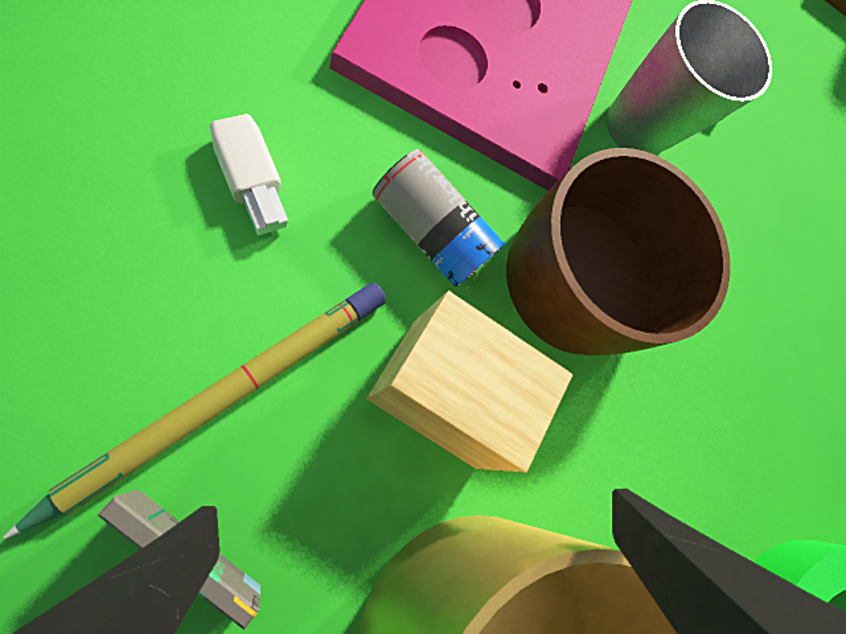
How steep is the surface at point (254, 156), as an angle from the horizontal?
0 degrees

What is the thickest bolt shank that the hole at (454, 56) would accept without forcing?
3.2 cm

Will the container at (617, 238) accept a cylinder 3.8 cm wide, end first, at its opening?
yep

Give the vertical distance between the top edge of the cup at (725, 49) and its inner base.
5.2 cm

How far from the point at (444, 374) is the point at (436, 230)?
6.1 cm

